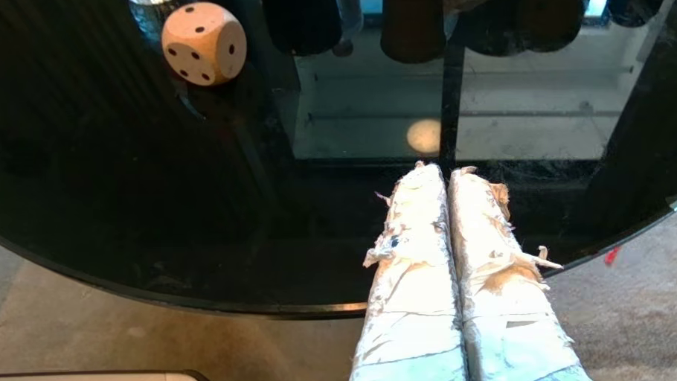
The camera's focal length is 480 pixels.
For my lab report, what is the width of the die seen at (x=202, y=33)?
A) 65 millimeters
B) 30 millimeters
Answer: A
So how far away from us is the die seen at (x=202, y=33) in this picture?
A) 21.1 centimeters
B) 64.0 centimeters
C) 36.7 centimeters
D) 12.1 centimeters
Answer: C
